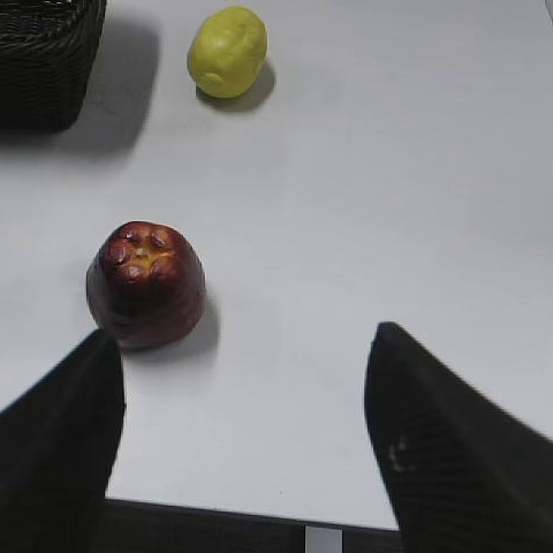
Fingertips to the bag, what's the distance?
No bag in view, so I can't say.
